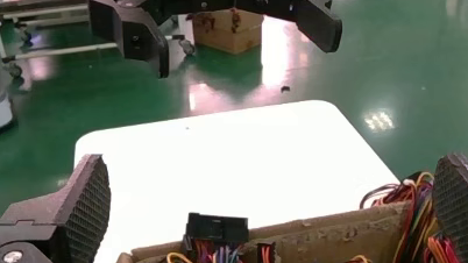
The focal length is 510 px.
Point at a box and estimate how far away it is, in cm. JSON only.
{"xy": [227, 30], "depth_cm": 286.4}
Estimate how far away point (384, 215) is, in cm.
43.9
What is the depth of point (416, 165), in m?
1.96
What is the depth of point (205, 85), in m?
2.59
